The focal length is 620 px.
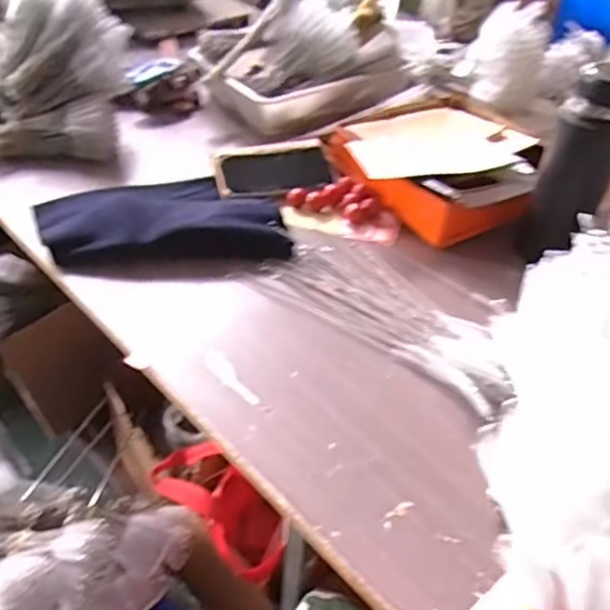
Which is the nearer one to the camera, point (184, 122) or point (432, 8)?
point (184, 122)

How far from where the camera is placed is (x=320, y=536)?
493 mm

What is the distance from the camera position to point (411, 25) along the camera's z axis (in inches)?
46.02

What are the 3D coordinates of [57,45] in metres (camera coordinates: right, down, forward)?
(-0.335, -0.351, 0.838)

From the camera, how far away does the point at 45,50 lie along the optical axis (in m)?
0.84

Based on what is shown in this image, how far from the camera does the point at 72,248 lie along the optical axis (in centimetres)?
70.2

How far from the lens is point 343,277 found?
0.72 metres

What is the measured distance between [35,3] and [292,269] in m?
0.52

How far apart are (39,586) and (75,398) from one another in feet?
1.53

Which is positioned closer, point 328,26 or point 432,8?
point 328,26

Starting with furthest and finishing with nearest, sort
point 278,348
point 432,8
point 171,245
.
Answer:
point 432,8, point 171,245, point 278,348

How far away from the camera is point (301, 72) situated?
3.250ft

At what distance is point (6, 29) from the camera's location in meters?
0.96

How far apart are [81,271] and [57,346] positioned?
427mm

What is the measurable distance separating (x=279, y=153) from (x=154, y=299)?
0.925 feet

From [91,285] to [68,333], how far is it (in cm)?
41.2

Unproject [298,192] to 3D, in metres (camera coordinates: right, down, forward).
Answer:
(-0.009, -0.149, 0.826)

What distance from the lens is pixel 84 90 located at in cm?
85.1

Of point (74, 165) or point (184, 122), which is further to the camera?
point (184, 122)

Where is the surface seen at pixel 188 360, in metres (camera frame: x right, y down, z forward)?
(-0.118, 0.056, 0.628)

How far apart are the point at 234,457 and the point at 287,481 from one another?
0.05m

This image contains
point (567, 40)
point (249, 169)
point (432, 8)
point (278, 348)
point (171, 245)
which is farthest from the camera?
point (432, 8)

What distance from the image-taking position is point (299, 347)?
0.64m
